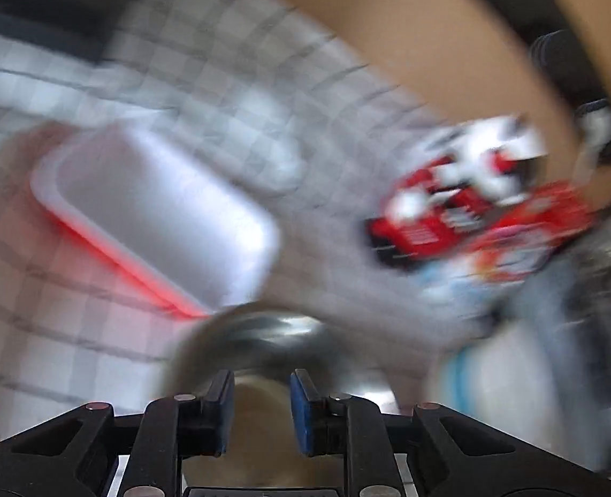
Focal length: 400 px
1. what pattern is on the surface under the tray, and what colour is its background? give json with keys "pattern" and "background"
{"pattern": "grid", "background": "white"}
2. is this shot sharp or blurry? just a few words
quite blurry, like motion blur
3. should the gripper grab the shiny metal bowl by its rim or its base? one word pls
rim
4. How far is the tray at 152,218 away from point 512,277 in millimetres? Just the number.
451
